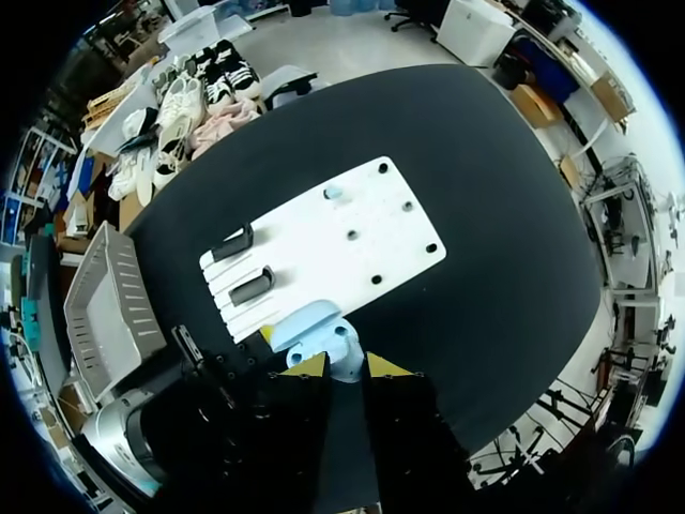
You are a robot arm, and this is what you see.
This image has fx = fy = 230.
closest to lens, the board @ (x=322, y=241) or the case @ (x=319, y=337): the case
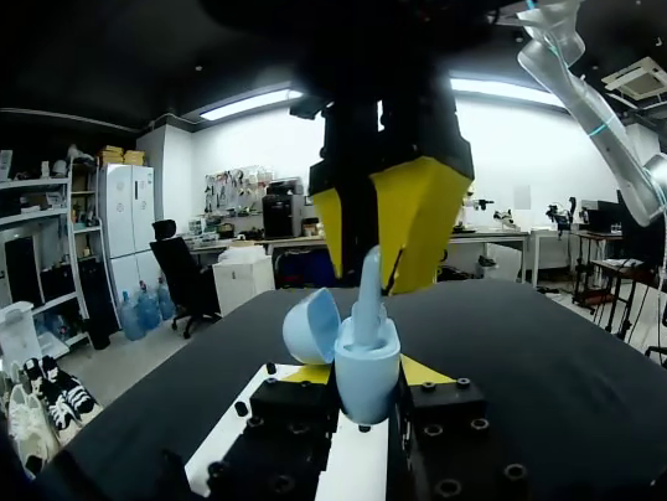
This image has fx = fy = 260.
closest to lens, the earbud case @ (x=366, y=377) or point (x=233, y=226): the earbud case @ (x=366, y=377)
